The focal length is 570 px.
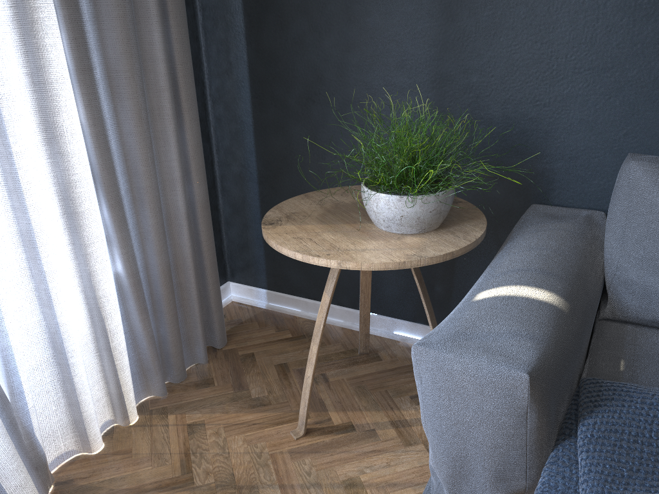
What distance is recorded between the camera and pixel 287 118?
1975mm

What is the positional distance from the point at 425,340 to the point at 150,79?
1090 millimetres

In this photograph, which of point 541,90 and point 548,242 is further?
point 541,90

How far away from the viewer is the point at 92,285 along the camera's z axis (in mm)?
1514

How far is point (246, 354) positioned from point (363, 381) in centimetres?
44

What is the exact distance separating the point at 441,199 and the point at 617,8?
69cm

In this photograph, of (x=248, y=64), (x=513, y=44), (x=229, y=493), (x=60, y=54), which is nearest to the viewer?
(x=60, y=54)

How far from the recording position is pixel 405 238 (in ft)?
4.54

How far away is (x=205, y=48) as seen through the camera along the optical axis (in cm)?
202

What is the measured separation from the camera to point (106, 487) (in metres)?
1.49

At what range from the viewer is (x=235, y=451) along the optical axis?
159cm

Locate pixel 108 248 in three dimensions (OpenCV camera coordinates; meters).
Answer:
(-0.61, -0.02, 1.58)

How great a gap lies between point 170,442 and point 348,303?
82 centimetres

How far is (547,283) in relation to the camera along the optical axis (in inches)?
46.6

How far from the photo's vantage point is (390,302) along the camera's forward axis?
6.77ft

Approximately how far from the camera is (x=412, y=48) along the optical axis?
1688mm

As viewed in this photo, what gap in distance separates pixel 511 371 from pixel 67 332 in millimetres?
1094

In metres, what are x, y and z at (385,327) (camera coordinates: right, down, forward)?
(0.21, 0.26, 2.11)

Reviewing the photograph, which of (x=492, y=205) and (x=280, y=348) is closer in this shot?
(x=492, y=205)

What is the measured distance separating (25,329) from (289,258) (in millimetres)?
1015

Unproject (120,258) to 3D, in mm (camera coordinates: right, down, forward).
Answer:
(-580, 8, 1585)

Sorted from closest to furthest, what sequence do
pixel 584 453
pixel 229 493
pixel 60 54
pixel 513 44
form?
pixel 584 453, pixel 60 54, pixel 229 493, pixel 513 44
